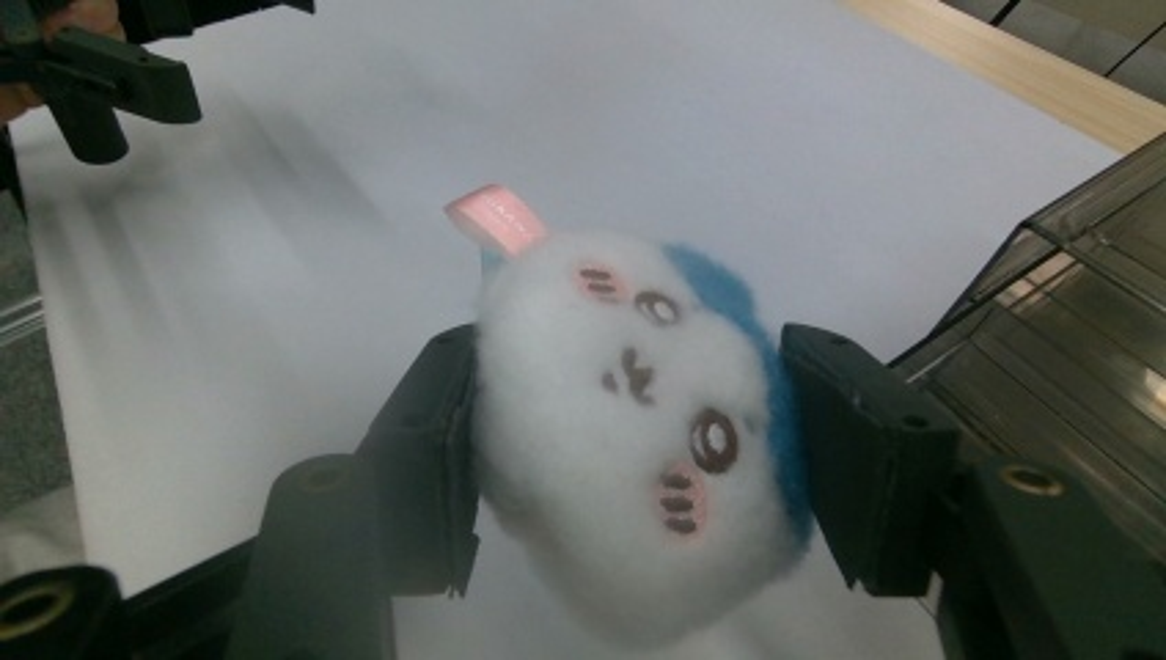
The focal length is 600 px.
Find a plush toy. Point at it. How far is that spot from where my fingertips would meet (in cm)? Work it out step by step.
Where the fingertips would meet: pixel (629, 364), depth ~ 11.2 cm
Plush toy: pixel (642, 474), depth ~ 8.0 cm
Forward = object depth - fingertip depth = 8.0 - 11.2 = -3.2 cm
Right of the fingertips ~ -0.1 cm
Down from the fingertips ~ 1.3 cm
Total distance = sqrt(forward**2 + right**2 + down**2) = sqrt((-3.2)**2 + (-0.1)**2 + 1.3**2) = 3.5 cm
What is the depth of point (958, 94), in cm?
34.7
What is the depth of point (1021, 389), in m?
0.186
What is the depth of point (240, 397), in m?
0.248
